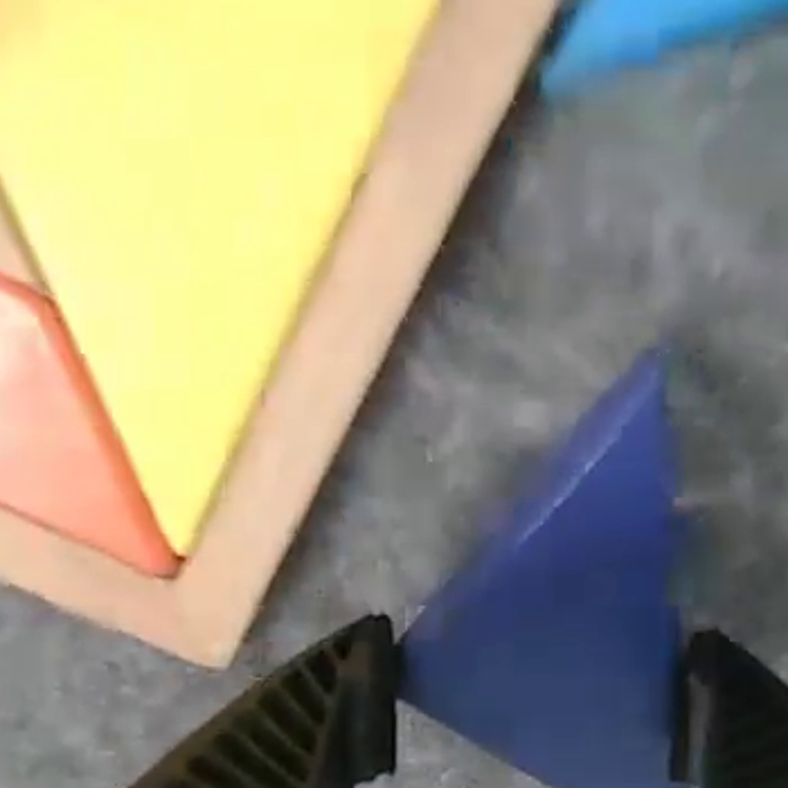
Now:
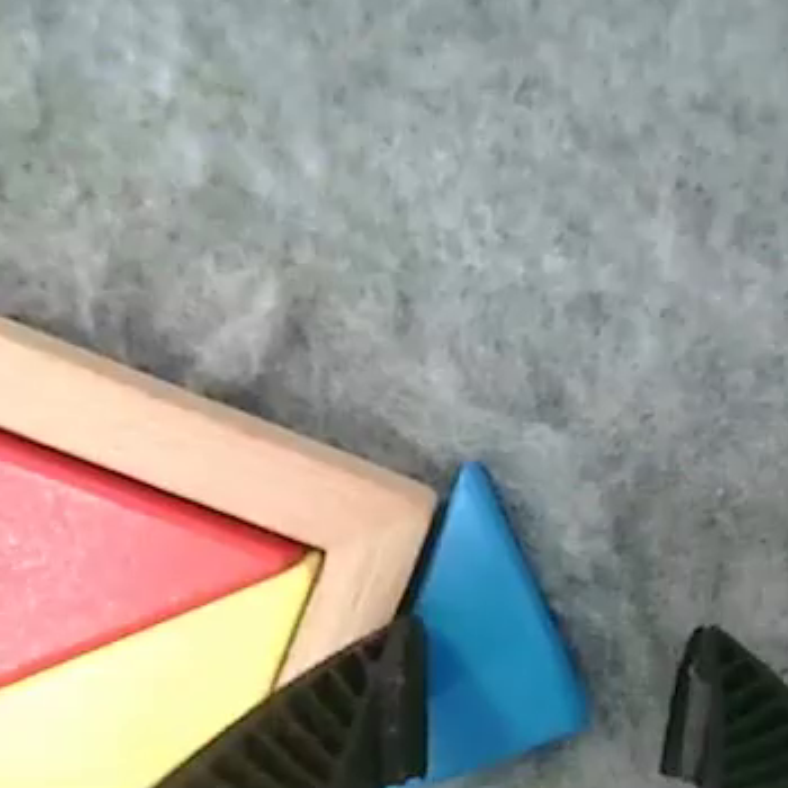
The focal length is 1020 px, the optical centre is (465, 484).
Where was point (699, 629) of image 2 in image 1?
on the gripper
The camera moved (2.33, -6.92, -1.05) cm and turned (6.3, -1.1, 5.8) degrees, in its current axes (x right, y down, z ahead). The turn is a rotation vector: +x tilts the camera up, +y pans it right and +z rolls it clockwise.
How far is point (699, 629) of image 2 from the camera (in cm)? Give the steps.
Match in image 1: it moves with the camera, so can't triangulate
Depth by eye ≈ 12.4 cm
